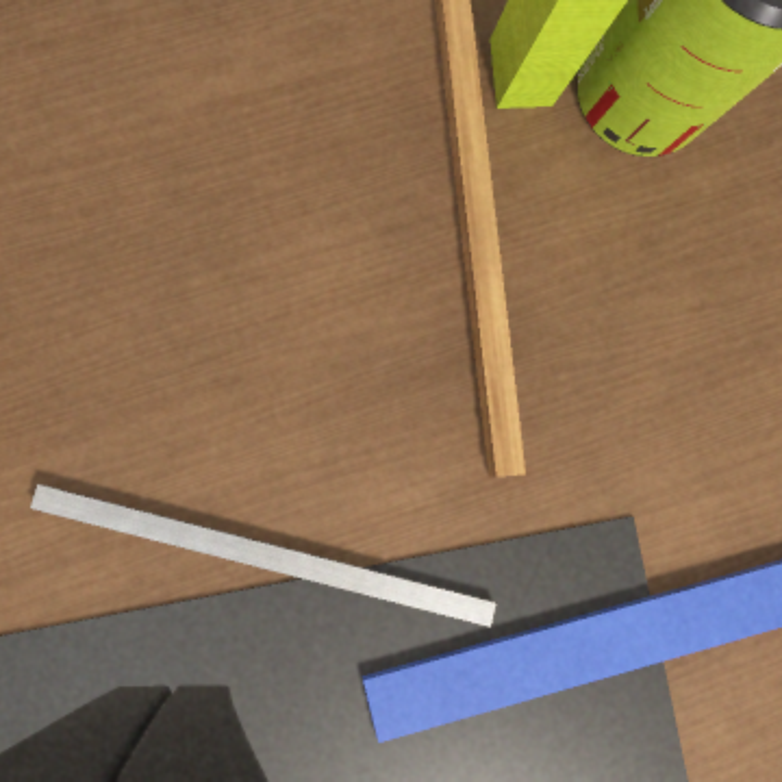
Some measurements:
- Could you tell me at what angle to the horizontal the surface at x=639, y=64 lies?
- 90°.
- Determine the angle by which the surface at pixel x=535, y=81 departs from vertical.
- 0°.
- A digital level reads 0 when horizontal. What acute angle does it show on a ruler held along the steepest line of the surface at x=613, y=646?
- 0°.
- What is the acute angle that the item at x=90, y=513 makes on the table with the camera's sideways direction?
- 14°.
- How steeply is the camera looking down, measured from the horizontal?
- 81°.
